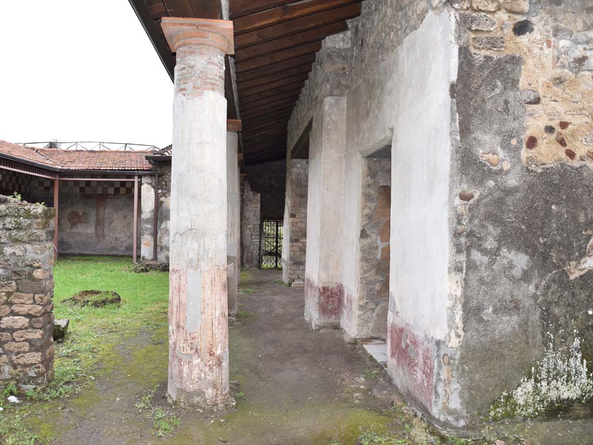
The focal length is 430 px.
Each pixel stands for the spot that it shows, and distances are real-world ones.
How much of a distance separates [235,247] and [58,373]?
3.68 meters

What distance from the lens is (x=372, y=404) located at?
342 centimetres

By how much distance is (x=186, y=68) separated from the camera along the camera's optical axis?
3401mm

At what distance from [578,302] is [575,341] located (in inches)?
10.6

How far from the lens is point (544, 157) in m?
2.93

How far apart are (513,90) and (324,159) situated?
117 inches

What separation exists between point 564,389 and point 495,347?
61cm

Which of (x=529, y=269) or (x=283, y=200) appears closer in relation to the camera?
(x=529, y=269)

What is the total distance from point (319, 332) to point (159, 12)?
409cm

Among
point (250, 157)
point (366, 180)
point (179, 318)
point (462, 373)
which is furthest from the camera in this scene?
point (250, 157)

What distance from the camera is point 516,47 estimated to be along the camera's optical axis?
291cm

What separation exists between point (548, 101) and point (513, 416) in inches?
84.6

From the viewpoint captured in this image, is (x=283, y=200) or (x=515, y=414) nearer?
(x=515, y=414)

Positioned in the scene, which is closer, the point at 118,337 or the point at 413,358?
the point at 413,358

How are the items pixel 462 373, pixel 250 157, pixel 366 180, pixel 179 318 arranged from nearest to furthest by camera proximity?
pixel 462 373
pixel 179 318
pixel 366 180
pixel 250 157

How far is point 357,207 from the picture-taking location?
4955 millimetres

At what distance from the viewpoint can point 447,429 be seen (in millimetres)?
2817

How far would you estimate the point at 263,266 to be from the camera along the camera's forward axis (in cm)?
1558

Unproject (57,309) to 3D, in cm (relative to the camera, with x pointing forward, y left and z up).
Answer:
(663, 374, -136)

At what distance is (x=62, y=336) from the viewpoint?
5.02 meters

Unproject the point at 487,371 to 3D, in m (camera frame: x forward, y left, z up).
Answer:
(2.83, -1.26, -0.99)

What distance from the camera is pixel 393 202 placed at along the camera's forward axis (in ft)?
12.6

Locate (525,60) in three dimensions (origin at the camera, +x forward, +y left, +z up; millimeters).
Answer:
(2911, -1555, 1100)
